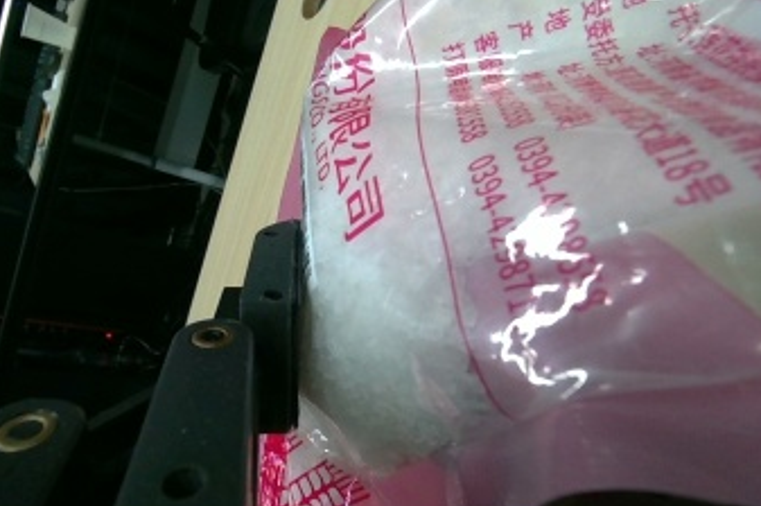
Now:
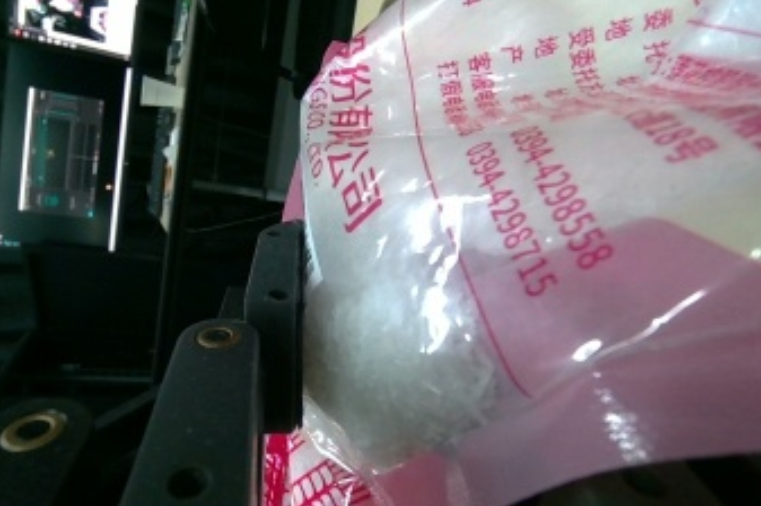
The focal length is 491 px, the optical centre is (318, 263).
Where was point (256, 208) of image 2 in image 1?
[143, 177]
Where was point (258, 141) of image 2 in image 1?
[154, 105]
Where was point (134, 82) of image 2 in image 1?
[15, 9]
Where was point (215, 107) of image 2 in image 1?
[110, 59]
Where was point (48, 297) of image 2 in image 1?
out of view
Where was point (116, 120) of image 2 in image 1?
out of view
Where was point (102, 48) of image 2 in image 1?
out of view
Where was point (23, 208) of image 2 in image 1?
out of view
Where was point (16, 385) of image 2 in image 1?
out of view
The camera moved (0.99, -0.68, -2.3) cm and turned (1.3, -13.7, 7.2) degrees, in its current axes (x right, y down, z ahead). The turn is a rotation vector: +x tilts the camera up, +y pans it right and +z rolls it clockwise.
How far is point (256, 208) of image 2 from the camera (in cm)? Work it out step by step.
In image 1: (143, 177)
Lens distortion: small
Without the rotation = (143, 177) rotated by (-1.3, 13.7, -7.2) degrees = (259, 207)
Parallax in x = 259 − 256 = 3 px, too small to triangulate
Estimated depth ≈ 182.4 cm
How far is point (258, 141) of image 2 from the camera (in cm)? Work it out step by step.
In image 1: (154, 105)
Lens distortion: small
Without the rotation = (154, 105) rotated by (-1.3, 13.7, -7.2) degrees = (261, 138)
Parallax in x = 261 − 258 = 3 px, too small to triangulate
Estimated depth ≈ 189.6 cm
